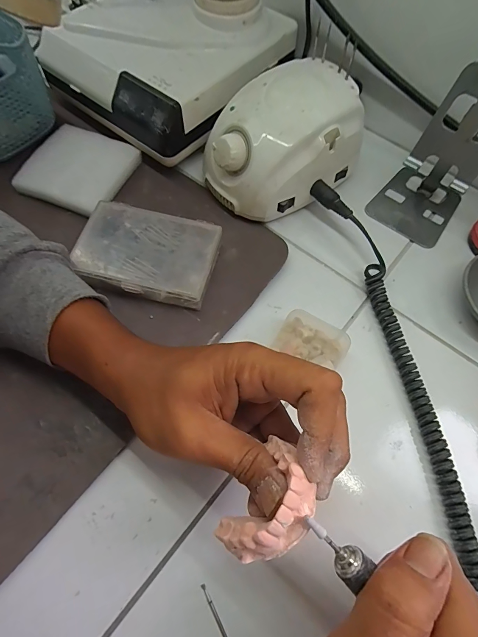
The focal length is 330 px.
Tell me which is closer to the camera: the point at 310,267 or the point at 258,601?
the point at 258,601

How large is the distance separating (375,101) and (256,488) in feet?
1.420

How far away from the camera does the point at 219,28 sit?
0.346m

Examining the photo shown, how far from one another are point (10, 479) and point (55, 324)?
0.394ft

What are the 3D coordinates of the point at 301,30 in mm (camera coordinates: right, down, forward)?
(67, -306, 380)

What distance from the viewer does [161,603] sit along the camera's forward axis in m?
0.199

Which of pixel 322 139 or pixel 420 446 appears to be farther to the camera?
pixel 322 139

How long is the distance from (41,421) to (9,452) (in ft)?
0.094

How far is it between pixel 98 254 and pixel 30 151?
169 millimetres

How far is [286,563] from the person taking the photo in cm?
21.0

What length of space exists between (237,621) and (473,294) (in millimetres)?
323

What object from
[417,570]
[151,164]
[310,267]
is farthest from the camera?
[151,164]

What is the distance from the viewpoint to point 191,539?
0.708 feet

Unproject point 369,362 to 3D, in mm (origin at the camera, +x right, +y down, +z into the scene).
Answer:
(109, 38, 276)

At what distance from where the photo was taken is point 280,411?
0.207m

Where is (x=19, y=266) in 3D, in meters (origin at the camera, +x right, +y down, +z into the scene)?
(-0.152, -0.035, 0.230)

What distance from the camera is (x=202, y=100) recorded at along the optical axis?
0.329m

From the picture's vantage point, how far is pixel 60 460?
0.765 feet

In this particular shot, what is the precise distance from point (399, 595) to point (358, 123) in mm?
349

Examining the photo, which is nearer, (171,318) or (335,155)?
(171,318)

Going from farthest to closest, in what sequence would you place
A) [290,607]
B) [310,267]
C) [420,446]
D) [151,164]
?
[151,164]
[310,267]
[420,446]
[290,607]

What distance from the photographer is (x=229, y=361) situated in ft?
0.596

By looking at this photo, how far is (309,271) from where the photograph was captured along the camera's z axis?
0.312m
